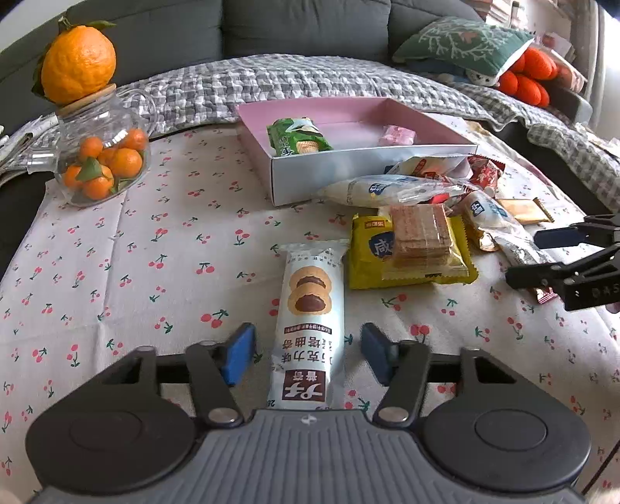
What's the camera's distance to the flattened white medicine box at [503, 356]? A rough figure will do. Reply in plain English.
I can't tell, because I don't see any flattened white medicine box.
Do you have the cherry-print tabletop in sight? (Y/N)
Y
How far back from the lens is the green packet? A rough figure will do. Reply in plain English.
That's 10 in.
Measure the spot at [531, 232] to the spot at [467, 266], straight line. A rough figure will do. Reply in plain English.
Around 6 in.
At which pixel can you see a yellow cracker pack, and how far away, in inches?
[366, 261], 7 in
